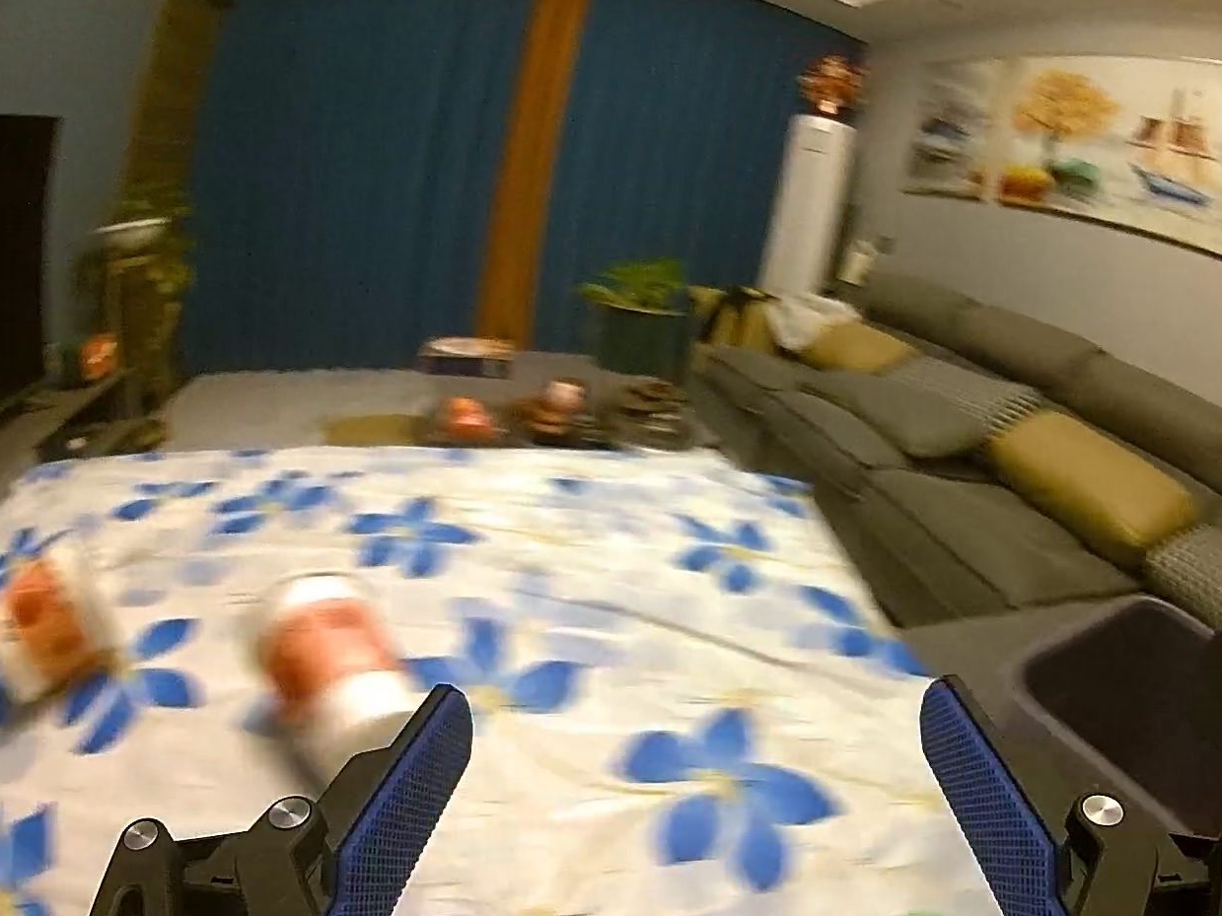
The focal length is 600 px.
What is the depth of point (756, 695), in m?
0.319
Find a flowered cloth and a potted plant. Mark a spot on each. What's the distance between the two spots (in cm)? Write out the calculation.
Flowered cloth: pixel (690, 819), depth ≈ 23.8 cm
Potted plant: pixel (635, 303), depth ≈ 128.6 cm
Offset across the image ≈ 64.7 cm
Depth offset = 128.6 − 23.8 = 104.8 cm
Total distance = √(offset across the image² + depth offset²) = √(64.7² + 104.8²) = 123.2 cm
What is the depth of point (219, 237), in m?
2.044
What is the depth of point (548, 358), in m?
1.802
